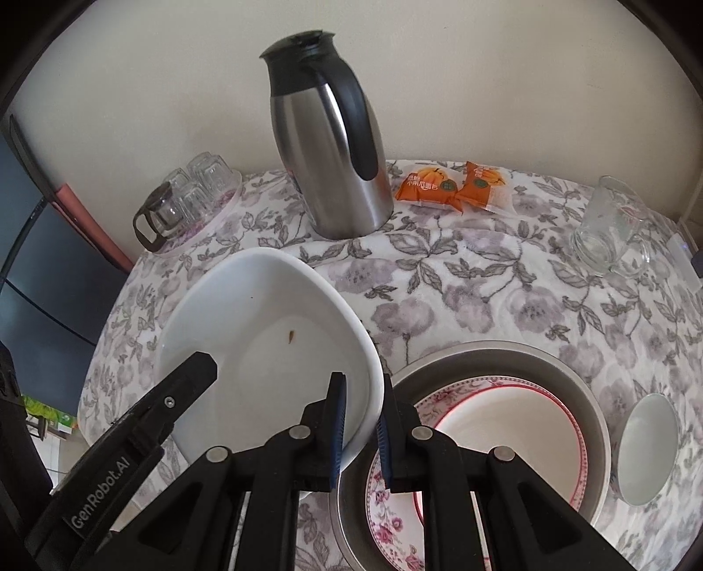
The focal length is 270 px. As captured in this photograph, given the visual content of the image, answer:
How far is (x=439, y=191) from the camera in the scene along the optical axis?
1.095 ft

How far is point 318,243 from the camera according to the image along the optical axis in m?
0.365

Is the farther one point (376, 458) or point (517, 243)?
point (517, 243)

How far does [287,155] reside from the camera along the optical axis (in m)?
0.270

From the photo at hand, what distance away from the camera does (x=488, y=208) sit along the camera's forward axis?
1.049 feet

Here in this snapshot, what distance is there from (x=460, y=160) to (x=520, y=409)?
46.4 centimetres

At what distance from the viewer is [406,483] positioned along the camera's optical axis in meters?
0.065

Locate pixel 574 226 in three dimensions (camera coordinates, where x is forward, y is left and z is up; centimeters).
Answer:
(29.4, -32.7, 12.5)

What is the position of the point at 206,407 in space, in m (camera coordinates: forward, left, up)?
(0.128, 0.085, -0.055)

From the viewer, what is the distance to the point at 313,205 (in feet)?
1.066

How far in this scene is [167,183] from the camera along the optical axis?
1.402 ft

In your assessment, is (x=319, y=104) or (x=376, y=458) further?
(x=319, y=104)

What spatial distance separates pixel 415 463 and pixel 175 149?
810 millimetres

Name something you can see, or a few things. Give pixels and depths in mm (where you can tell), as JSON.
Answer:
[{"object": "glass measuring cup", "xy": [610, 229]}, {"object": "grey metal pan", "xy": [505, 359], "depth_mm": 193}, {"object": "red floral plate", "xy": [505, 421]}, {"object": "large white bowl", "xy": [273, 333], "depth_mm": 163}, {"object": "steel thermos jug", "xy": [338, 145], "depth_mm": 250}, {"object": "small white dish", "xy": [646, 447]}]

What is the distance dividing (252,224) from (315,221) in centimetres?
15.4

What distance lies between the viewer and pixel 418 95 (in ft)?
1.120

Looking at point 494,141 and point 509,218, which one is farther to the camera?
point 494,141

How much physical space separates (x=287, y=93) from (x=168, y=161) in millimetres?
603
